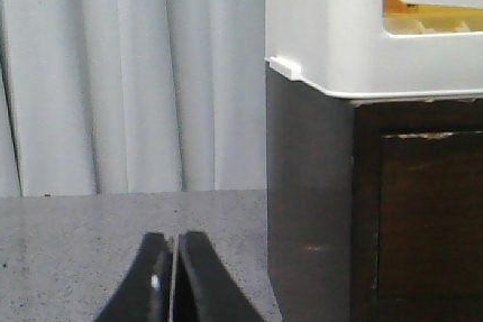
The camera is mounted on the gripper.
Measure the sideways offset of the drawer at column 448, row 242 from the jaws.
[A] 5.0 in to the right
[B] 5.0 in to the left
[A]
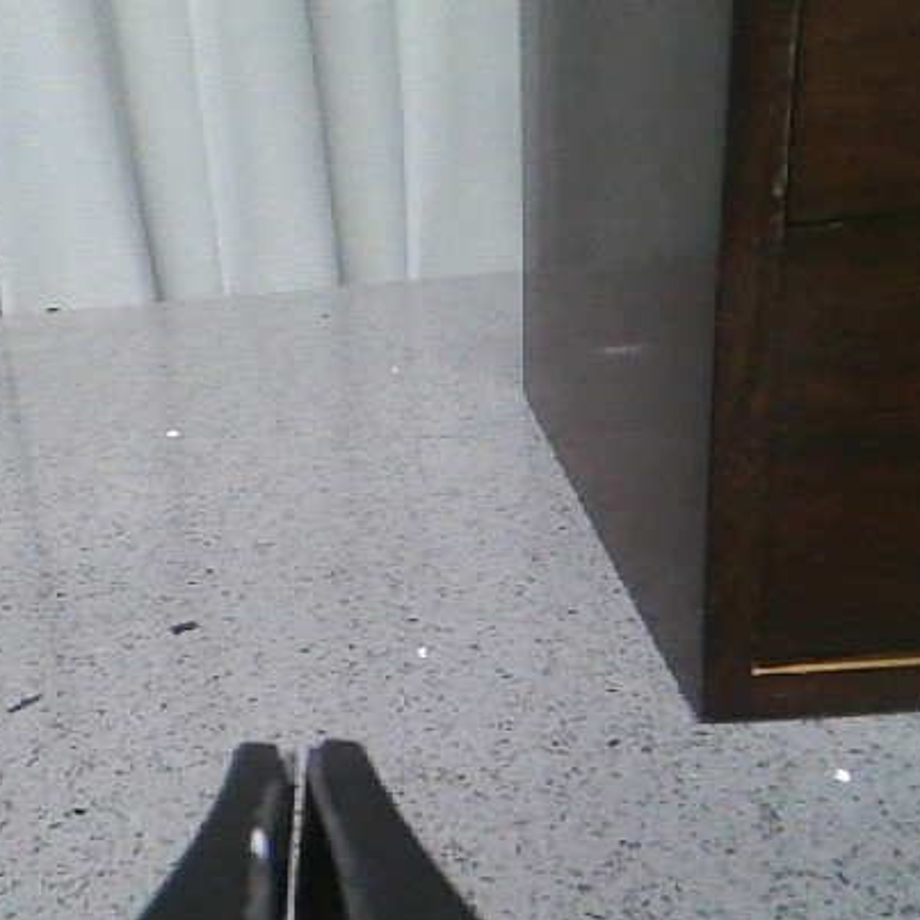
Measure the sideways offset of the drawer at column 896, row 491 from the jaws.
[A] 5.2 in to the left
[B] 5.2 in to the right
[B]
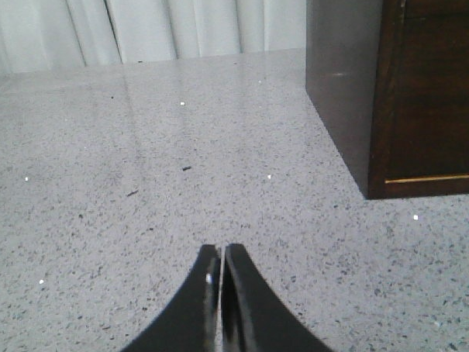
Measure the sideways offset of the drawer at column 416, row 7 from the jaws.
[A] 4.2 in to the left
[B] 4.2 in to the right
[B]
